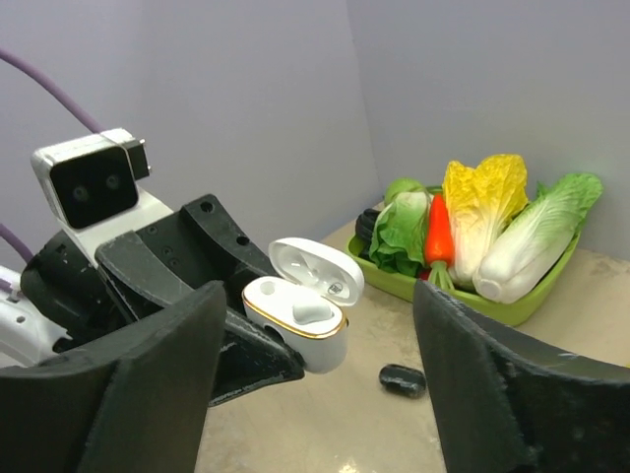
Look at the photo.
the charging case at (294, 329) z distance from camera: 156 millimeters
point (242, 337) depth: 165 millimeters
point (561, 222) depth from viewpoint: 534 millimeters
point (94, 218)/point (367, 312) closer to camera: point (94, 218)
closer to viewer point (403, 368) vs point (38, 238): point (403, 368)
point (384, 100) depth (from camera): 886 millimeters
